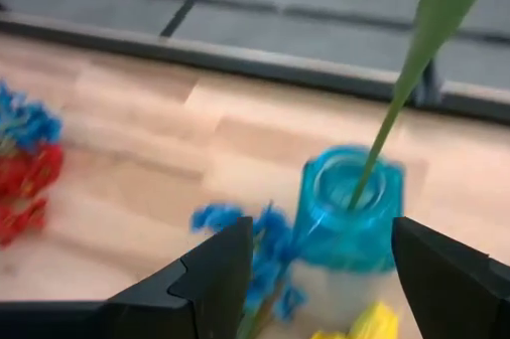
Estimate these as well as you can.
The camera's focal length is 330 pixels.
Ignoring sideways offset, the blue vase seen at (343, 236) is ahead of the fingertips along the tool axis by 0.060 m.
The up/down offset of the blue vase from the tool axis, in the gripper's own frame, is 0.037 m down.
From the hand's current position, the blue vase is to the right.
